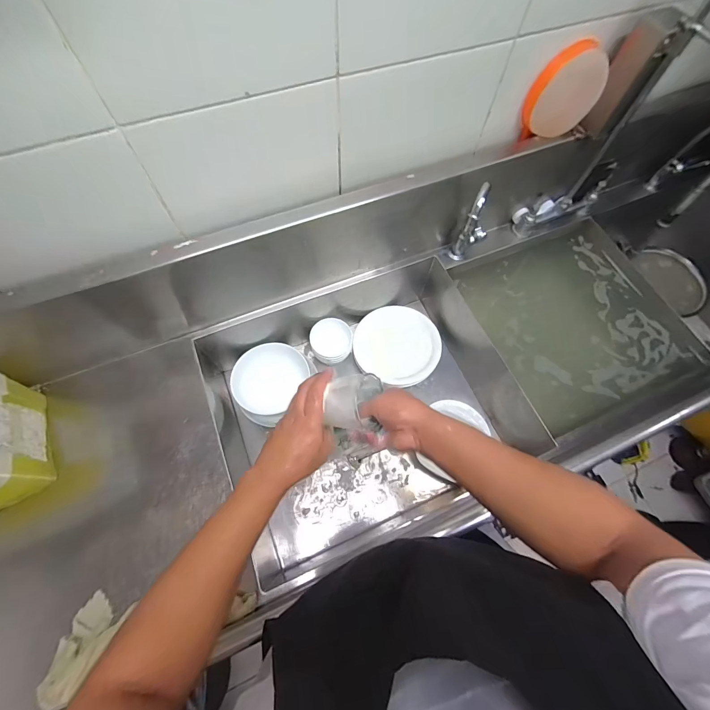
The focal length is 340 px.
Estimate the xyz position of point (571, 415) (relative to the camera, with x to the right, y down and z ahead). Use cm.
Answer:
(44.4, 12.4, 70.7)

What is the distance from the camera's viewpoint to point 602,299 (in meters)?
0.850

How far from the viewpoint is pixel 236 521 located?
1.311 ft

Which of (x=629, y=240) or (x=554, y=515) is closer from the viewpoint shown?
(x=554, y=515)

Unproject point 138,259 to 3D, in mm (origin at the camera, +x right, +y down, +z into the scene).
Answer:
(-350, -154, 557)

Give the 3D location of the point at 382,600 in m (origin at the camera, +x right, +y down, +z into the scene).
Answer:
(0.022, 0.189, 0.266)

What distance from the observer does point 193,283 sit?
794mm

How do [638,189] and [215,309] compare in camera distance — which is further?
[638,189]

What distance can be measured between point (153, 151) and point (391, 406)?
485mm

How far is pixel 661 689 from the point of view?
0.170 meters

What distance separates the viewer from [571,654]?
0.195 m

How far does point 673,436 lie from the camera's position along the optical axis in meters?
1.437

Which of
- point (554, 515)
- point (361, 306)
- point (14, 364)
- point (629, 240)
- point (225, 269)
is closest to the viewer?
point (554, 515)

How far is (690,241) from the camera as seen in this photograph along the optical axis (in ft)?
3.446

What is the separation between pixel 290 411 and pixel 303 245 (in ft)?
2.152

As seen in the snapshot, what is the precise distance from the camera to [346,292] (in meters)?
0.920

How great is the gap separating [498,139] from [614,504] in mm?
692

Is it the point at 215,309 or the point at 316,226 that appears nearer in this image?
the point at 215,309

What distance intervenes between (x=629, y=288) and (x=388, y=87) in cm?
73.5

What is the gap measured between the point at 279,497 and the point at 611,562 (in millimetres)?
350

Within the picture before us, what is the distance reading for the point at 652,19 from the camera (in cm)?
55.6

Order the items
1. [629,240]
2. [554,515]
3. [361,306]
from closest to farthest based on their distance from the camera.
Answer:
[554,515]
[361,306]
[629,240]

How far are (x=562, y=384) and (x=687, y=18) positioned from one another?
62.4cm
